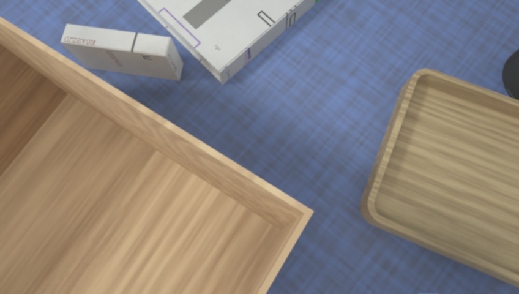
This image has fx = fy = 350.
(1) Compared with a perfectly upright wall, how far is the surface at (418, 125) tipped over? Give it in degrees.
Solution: 90
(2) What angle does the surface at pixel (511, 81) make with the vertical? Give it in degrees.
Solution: 3
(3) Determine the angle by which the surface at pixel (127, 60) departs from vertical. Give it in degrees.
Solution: 0
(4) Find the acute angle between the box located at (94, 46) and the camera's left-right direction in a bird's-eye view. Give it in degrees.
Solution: 9
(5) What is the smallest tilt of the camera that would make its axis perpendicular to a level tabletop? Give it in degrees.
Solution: 15
